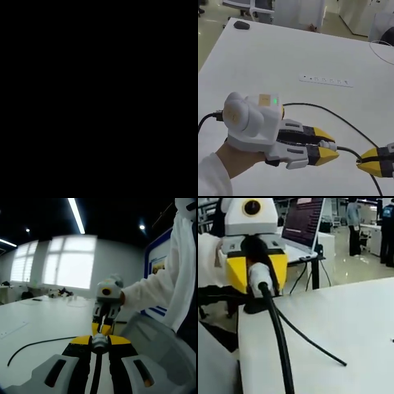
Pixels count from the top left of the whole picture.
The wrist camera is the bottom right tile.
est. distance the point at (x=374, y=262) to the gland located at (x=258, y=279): 383.3 cm
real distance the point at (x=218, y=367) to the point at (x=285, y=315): 27.8 cm
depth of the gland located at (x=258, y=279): 15.2 cm
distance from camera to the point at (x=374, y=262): 346.4 cm
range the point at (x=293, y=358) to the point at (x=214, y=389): 19.1 cm
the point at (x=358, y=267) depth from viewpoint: 315.3 cm
